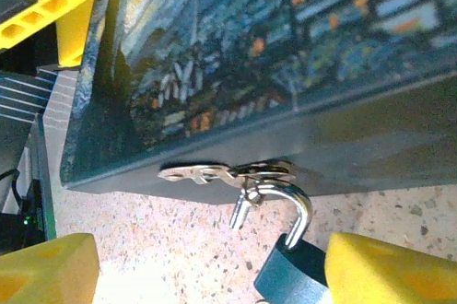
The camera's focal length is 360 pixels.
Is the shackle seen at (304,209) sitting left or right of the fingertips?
right
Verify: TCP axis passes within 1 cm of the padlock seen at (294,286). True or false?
false
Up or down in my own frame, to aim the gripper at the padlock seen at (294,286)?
down
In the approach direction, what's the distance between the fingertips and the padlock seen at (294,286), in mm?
5 mm
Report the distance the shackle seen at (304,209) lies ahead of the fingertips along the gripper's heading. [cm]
1.0 cm
